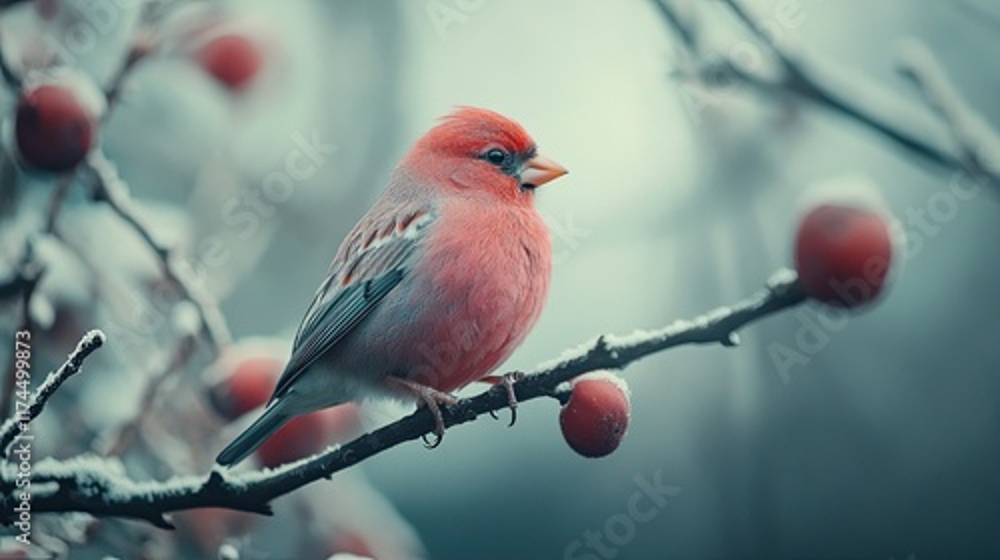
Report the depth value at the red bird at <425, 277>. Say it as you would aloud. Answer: Fifty-eight centimetres.
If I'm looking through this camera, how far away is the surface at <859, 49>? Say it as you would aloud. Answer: Eighty-three centimetres.
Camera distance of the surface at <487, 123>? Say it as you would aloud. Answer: Fifty-seven centimetres.
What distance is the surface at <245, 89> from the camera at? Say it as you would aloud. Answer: Sixty-four centimetres.
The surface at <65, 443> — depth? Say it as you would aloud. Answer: Sixty-one centimetres.
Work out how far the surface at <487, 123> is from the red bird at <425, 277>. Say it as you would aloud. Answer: Five centimetres.
